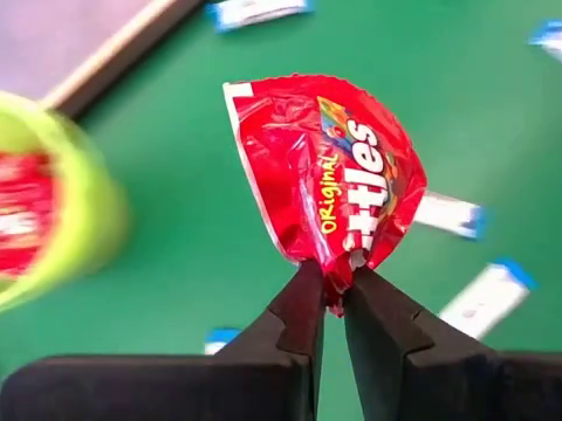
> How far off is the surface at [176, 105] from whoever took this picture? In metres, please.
0.375 metres
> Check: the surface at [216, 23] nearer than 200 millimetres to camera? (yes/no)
No
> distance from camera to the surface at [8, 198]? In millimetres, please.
270 millimetres
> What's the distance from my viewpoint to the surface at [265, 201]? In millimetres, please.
118 millimetres
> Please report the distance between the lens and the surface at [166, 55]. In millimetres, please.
385 millimetres
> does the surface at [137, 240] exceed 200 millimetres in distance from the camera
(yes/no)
Yes
